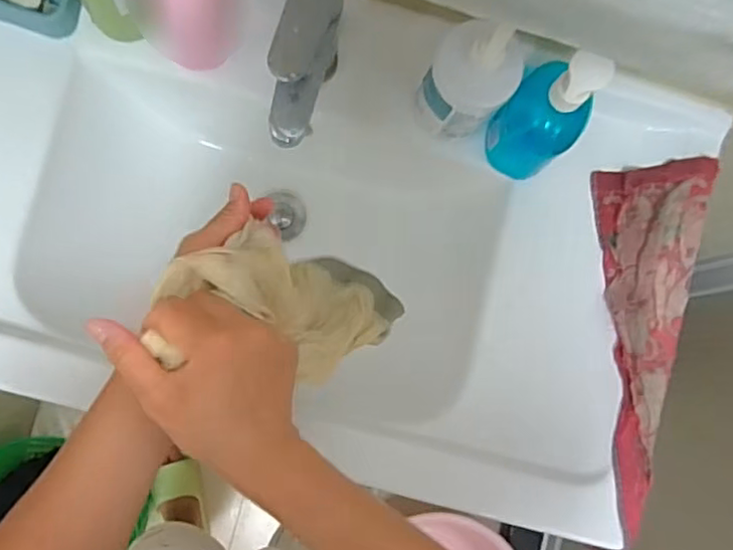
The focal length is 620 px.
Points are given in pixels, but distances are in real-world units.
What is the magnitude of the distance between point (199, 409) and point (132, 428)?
5.8cm

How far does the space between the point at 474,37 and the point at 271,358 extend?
360 mm

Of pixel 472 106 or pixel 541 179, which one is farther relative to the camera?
pixel 541 179

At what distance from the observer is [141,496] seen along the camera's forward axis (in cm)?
36.3

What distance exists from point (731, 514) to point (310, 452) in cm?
92.5

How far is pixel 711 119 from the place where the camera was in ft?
2.268

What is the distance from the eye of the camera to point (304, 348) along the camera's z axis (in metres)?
0.448

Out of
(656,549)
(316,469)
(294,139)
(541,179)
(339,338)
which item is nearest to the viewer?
(316,469)

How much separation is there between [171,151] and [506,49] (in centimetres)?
43.9

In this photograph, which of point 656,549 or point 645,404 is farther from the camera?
point 656,549

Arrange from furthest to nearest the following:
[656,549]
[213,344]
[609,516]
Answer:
[656,549], [609,516], [213,344]

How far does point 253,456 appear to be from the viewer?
346 millimetres

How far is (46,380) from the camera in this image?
0.602 meters

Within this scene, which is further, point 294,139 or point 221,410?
point 294,139

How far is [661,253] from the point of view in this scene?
2.193 feet

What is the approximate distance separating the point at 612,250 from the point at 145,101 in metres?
0.565

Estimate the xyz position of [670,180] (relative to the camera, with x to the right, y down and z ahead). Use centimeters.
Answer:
(31.6, -9.5, 68.9)

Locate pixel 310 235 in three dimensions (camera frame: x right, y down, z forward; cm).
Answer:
(-7.4, -4.7, 78.7)

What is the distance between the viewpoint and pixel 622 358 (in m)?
0.650

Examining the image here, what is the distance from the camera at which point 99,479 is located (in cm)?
33.7

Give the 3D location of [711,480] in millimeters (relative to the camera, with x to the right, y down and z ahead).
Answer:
(572, 346, 1047)

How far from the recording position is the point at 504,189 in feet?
2.226

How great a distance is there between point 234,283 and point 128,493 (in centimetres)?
14.5
